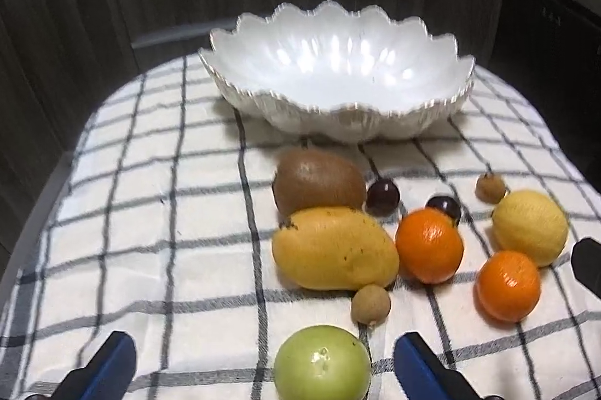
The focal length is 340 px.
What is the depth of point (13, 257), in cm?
77.9
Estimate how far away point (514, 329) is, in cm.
17.3
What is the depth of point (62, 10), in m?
0.619
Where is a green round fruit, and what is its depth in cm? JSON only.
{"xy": [321, 367], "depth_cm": 13.7}
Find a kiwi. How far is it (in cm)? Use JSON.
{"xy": [311, 177], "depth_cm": 20.9}
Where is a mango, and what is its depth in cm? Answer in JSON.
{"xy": [323, 246], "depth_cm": 18.4}
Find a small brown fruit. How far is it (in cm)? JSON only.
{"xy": [372, 303], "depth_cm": 18.0}
